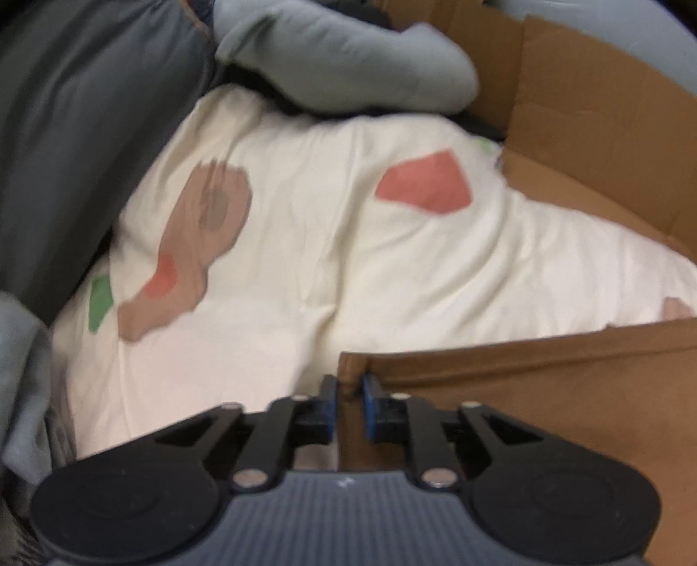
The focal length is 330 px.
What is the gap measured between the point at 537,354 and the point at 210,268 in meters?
0.205

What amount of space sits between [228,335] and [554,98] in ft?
1.519

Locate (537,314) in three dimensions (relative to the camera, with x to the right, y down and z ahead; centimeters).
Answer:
(12.3, 0.6, 17.8)

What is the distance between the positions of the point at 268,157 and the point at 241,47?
0.305ft

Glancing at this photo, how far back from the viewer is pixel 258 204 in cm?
19.8

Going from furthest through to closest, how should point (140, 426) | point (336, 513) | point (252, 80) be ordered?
point (252, 80), point (140, 426), point (336, 513)

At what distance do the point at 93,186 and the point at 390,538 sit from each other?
27.3 centimetres

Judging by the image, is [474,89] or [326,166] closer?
[326,166]

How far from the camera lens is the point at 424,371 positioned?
0.152 metres

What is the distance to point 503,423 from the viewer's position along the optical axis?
79 millimetres

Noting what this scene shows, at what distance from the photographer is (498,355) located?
5.84 inches

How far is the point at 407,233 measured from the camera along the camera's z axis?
7.41 inches

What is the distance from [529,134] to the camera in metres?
0.351

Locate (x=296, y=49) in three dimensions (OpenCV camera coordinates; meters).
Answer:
(-0.034, -0.184, 0.176)

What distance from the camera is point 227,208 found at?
202 mm

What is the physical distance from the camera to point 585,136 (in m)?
0.295

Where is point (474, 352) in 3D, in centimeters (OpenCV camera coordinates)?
(6.4, 2.3, 14.7)

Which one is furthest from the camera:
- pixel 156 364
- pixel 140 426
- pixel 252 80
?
pixel 252 80

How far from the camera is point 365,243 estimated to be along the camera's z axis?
186mm

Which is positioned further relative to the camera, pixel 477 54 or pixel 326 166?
pixel 477 54

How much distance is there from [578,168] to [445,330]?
0.380 meters

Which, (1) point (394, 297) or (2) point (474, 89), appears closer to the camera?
(1) point (394, 297)

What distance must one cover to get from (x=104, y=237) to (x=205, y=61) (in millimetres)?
190
